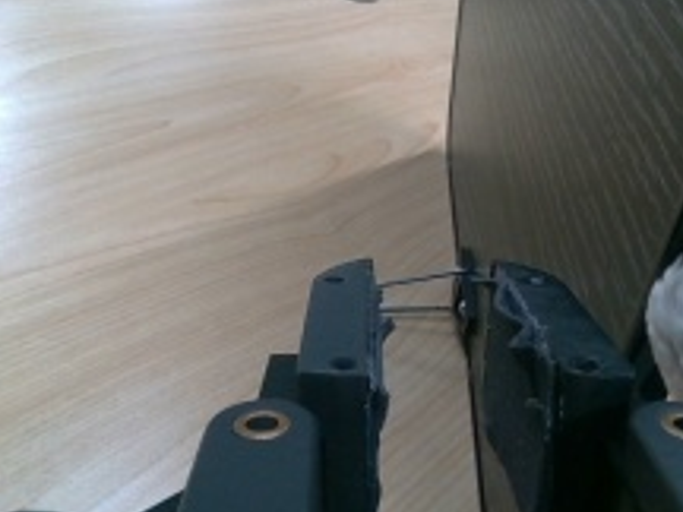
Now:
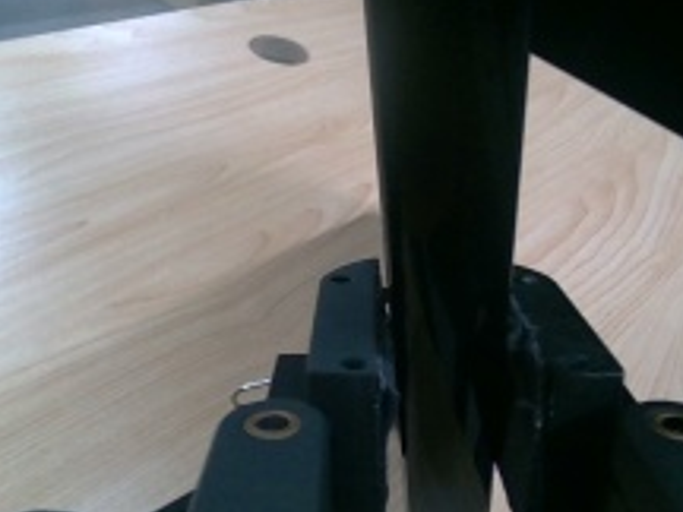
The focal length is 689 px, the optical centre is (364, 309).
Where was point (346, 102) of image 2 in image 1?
[413, 45]
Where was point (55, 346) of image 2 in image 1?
[142, 231]
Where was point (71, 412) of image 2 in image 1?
[157, 292]
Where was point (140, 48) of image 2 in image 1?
out of view
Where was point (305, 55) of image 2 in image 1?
out of view
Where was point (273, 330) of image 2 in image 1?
[345, 244]
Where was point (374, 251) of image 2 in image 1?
[438, 185]
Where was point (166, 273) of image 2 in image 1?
[244, 179]
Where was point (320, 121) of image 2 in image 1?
[389, 59]
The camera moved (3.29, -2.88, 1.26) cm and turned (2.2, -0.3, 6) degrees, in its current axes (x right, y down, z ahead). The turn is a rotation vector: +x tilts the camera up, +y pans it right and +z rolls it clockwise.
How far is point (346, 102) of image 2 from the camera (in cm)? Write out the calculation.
Match in image 1: (413, 45)
Lens distortion: small
Without the rotation = (413, 45) rotated by (-2.2, 0.3, -6) degrees = (390, 71)
Disparity in x = 390 - 346 = 44 px
Pixels from centre = 390 - 364 = 26 px
Depth = (focal length · move right - pixels from centre · move ahead) / disparity = (689 · 3.29 - 26 · 1.26) / 44 = (2266.81 - 32.76) / 44 = 2234.05 / 44 = 50.8 cm
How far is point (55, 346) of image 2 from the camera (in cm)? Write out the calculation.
Match in image 1: (142, 231)
Lens distortion: small
Without the rotation = (142, 231) rotated by (-2.2, 0.3, -6) degrees = (141, 281)
Disparity in x = 141 - 55 = 86 px
Pixels from centre = 141 - 364 = -223 px
Depth = (focal length · move right - pixels from centre · move ahead) / disparity = (689 · 3.29 - (-223) · 1.26) / 86 = (2266.81 - (-280.98)) / 86 = 2547.79 / 86 = 29.6 cm
